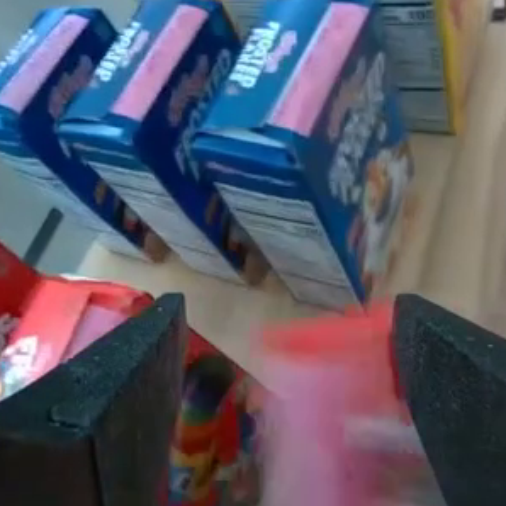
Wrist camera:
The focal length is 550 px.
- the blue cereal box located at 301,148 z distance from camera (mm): 158
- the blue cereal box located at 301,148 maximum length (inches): 5
